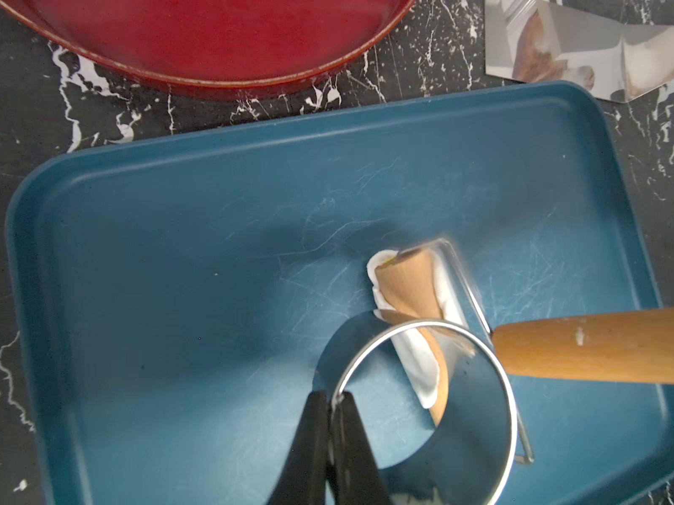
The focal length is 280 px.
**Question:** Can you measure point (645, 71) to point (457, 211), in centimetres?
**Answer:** 22.3 cm

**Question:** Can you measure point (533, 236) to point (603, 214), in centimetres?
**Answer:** 6.6 cm

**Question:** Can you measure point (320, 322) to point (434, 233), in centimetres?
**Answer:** 9.1 cm

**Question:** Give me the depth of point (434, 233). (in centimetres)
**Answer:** 18.7 cm

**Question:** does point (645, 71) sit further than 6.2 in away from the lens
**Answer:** yes

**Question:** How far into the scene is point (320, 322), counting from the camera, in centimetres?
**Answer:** 16.8 cm

